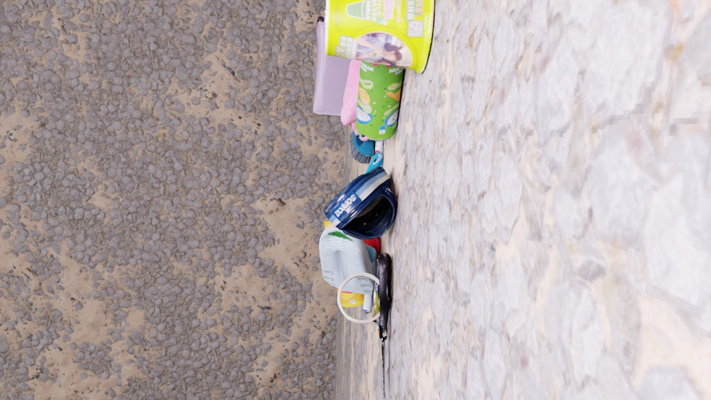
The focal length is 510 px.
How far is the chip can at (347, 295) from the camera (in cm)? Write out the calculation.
Edge pixels: (326, 219), (350, 307)
Real size parallel to the image plane ≈ 21.2 cm
Size in pixels = √((350 - 326)² + (307 - 219)²) = 91 px
Depth = focal length · real size / size in pixels = 510 · 21.2 / 91 = 118.8 cm
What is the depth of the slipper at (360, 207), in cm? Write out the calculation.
Edge pixels: (333, 225), (389, 175)
Real size parallel to the image plane ≈ 12.0 cm
Size in pixels = √((389 - 333)² + (225 - 175)²) = 75 px
Depth = focal length · real size / size in pixels = 510 · 12.0 / 75 = 81.6 cm
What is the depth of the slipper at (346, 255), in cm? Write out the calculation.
Edge pixels: (336, 227), (336, 287)
Real size parallel to the image plane ≈ 11.2 cm
Size in pixels = 287 - 227 = 60 px
Depth = focal length · real size / size in pixels = 510 · 11.2 / 60 = 95.2 cm
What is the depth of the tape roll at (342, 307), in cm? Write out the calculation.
Edge pixels: (358, 272), (358, 323)
Real size parallel to the image plane ≈ 8.8 cm
Size in pixels = 323 - 272 = 51 px
Depth = focal length · real size / size in pixels = 510 · 8.8 / 51 = 88.0 cm
